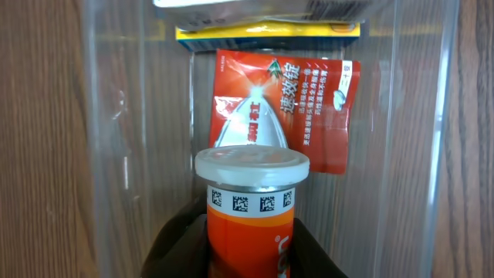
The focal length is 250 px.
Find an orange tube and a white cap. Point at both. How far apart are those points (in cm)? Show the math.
Orange tube: pixel (248, 231), depth ≈ 7.2 cm
White cap: pixel (252, 167), depth ≈ 7.1 cm
Gap in the image plane ≈ 1.9 cm
Depth gap = 7.2 − 7.1 = 0.1 cm
Total distance = √(gap in the image plane² + depth gap²) = √(1.9² + 0.1²) = 1.9 cm
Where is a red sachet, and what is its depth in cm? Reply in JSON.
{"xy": [313, 100], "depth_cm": 15.2}
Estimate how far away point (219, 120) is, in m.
0.159
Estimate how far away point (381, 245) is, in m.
0.193
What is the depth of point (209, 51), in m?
0.188
